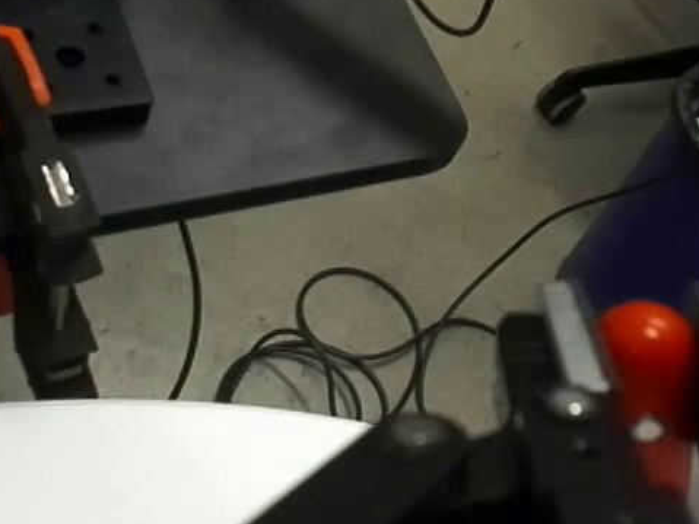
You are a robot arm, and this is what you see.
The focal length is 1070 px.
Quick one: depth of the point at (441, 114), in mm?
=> 464 mm
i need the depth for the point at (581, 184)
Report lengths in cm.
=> 151.0 cm
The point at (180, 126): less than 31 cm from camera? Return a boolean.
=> false
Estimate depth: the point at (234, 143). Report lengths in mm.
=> 422 mm
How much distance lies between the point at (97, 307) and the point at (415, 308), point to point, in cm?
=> 37.4 cm
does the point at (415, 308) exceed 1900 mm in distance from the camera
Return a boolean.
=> false
